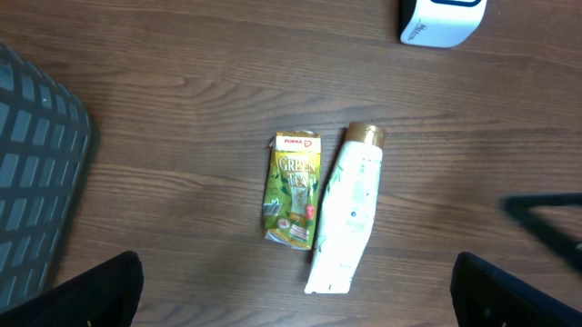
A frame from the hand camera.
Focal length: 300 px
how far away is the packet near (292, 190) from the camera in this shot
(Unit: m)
Roughly 0.340 metres from the viewpoint.

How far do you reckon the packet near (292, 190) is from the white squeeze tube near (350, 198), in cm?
About 7.0 centimetres.

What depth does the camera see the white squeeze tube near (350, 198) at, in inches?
Roughly 13.8 inches.

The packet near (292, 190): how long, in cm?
It measures roughly 13.0 centimetres.

